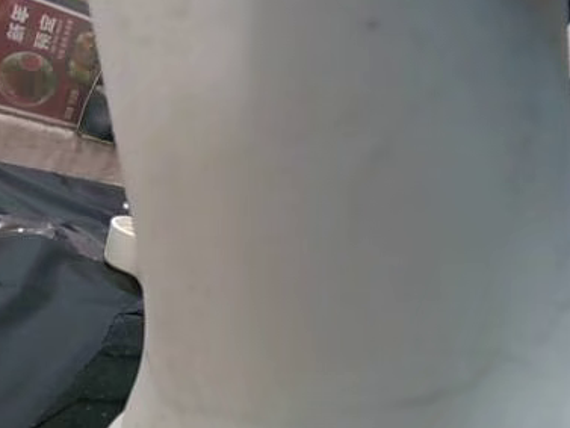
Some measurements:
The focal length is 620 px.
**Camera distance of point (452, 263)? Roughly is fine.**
Approx. 0.06 m.

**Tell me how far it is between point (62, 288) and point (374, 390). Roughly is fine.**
Approx. 0.42 m.

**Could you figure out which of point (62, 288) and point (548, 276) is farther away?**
Point (62, 288).

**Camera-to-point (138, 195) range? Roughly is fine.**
Approx. 0.07 m.

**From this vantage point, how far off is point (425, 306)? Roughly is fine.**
Approx. 0.06 m.

